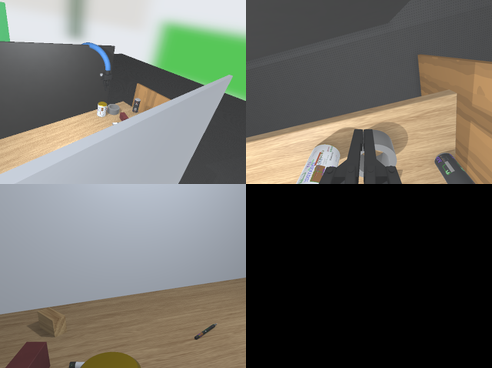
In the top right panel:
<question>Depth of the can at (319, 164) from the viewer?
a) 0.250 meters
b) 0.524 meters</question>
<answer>a) 0.250 meters</answer>
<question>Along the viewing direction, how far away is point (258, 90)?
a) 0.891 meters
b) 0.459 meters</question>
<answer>a) 0.891 meters</answer>
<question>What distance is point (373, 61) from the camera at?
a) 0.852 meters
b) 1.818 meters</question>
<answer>a) 0.852 meters</answer>
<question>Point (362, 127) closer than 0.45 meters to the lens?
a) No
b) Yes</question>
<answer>b) Yes</answer>
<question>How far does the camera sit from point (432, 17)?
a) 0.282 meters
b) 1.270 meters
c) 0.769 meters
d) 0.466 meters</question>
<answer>c) 0.769 meters</answer>
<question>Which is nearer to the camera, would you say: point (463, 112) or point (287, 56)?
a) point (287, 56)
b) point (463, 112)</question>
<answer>b) point (463, 112)</answer>
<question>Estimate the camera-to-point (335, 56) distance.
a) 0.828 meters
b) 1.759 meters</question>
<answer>a) 0.828 meters</answer>
